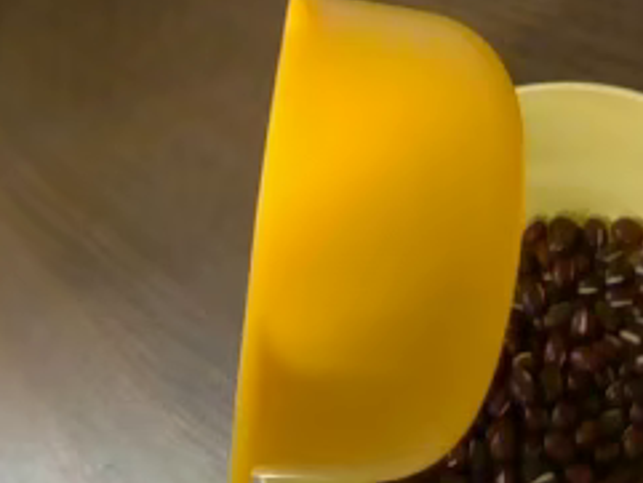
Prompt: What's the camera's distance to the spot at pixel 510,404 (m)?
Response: 0.208

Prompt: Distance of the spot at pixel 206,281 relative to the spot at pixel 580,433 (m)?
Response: 0.193

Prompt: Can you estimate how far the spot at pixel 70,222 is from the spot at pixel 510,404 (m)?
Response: 0.288

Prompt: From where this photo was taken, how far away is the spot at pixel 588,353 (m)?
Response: 0.204

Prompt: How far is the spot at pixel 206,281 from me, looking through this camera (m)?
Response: 0.359

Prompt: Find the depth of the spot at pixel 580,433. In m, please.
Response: 0.199

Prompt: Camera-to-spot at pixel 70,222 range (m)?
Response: 0.433

